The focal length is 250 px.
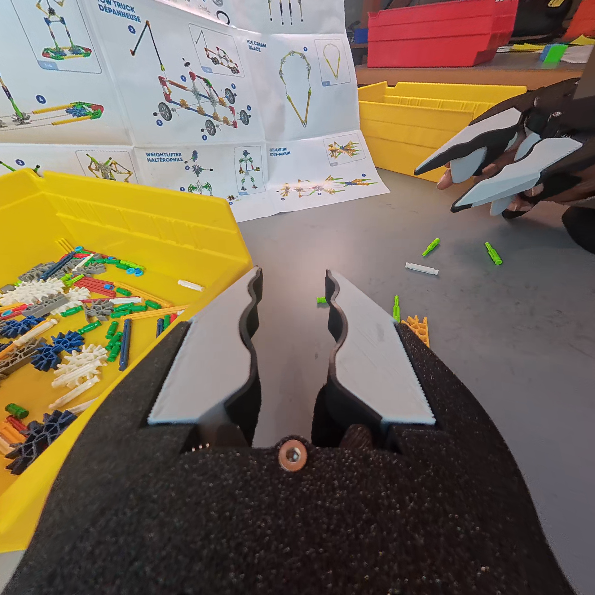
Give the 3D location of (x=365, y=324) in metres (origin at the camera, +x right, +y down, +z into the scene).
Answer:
(0.026, 0.010, 0.094)

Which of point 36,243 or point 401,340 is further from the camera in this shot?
point 36,243

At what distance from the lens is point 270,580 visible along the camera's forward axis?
0.038 m

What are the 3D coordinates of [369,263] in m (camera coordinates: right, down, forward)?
(0.084, -0.039, 0.288)

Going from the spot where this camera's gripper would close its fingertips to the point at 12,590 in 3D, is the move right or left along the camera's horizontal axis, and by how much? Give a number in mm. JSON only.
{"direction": "left", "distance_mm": 45}

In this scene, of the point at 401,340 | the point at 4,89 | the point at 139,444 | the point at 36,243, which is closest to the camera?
the point at 139,444

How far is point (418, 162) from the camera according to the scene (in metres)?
0.426

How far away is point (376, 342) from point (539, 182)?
0.246 meters

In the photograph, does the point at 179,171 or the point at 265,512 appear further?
the point at 179,171

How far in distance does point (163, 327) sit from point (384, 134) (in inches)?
18.31

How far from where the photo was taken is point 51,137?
0.275 meters

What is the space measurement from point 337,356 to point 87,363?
224mm

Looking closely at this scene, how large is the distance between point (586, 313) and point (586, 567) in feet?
0.637

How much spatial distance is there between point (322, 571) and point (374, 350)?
55mm

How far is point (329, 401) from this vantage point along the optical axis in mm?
80

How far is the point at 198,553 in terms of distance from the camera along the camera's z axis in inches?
1.57

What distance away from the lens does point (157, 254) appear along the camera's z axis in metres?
0.273

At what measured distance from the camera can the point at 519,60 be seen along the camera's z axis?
60.9 centimetres

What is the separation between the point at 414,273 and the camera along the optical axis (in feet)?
0.894

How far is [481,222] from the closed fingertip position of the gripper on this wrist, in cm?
31.8

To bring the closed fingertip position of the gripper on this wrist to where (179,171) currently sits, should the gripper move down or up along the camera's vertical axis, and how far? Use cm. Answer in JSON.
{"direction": "up", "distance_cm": 16.9}

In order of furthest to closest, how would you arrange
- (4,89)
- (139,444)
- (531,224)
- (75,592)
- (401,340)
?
(531,224) > (4,89) > (401,340) > (139,444) > (75,592)

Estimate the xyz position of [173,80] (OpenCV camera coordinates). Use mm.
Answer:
(-154, -269, 309)

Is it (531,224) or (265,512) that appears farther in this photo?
(531,224)

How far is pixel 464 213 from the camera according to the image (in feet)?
1.156

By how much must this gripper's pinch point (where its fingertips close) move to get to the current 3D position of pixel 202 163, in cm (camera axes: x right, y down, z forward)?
(-14.2, -18.5, 22.0)

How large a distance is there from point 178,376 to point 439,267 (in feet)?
0.932
